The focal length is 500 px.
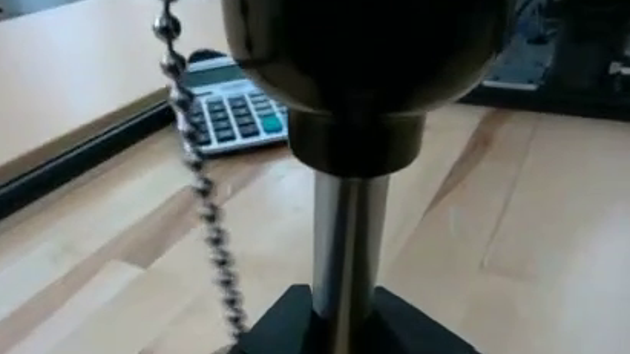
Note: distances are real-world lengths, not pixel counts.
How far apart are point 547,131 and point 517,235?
0.173 m

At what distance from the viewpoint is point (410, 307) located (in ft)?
0.299

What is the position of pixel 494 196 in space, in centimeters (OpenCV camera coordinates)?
(12.7, 1.5, 36.0)

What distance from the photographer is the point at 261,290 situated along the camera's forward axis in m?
0.284

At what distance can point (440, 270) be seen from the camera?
0.292m

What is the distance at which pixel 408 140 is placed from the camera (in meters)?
0.075

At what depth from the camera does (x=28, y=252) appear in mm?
330

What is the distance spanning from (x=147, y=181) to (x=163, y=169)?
0.89 inches

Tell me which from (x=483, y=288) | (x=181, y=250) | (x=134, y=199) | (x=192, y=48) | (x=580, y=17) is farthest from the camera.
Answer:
(x=192, y=48)

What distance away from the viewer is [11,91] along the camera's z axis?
0.650 m

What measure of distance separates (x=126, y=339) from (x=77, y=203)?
0.568 feet

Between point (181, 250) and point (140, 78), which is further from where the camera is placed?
point (140, 78)

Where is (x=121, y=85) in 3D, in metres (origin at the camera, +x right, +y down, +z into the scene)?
(-0.248, -0.117, 0.633)

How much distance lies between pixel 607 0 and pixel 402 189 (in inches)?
9.08

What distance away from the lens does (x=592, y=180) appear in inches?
14.72

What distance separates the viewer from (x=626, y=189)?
0.361 m

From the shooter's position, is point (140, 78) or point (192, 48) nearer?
point (140, 78)

